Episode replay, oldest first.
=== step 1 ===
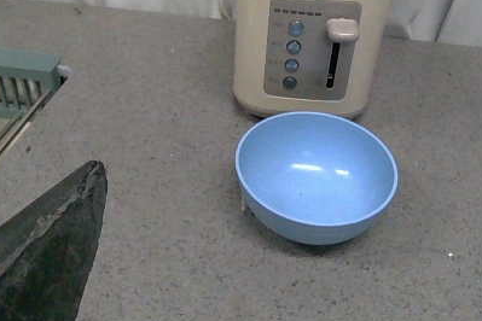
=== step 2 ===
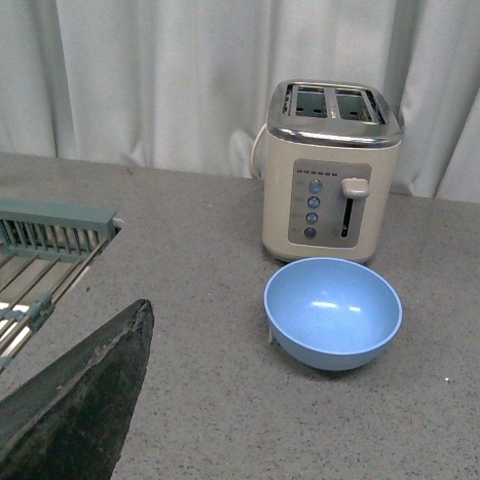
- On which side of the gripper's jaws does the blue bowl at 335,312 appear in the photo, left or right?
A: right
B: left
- A
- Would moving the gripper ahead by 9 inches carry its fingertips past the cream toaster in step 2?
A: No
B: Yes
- A
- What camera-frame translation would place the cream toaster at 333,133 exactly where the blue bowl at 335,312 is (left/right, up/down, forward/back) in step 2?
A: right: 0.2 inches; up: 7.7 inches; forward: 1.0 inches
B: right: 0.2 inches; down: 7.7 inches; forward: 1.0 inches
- B
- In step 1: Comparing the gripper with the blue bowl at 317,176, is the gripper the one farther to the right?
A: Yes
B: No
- B
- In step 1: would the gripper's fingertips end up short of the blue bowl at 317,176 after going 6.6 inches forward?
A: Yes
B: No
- A
